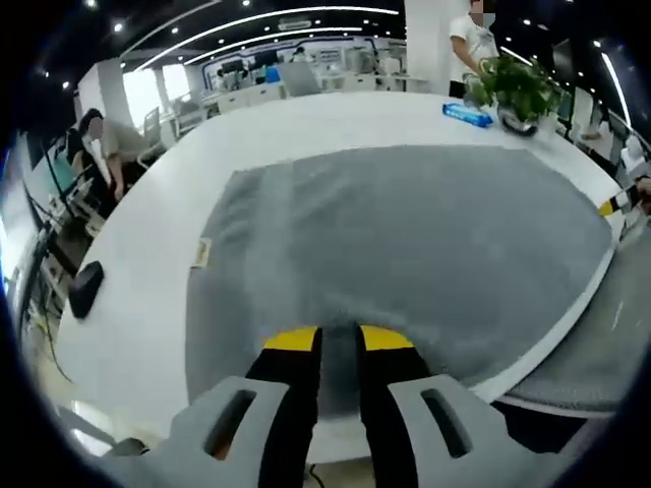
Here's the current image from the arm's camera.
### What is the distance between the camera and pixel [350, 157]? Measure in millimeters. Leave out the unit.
314

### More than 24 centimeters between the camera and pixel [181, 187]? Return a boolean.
true

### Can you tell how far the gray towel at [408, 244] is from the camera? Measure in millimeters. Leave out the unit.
180

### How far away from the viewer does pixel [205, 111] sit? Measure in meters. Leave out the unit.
1.954

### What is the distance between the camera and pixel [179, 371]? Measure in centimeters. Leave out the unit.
10.5

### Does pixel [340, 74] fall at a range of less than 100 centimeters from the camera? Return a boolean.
false

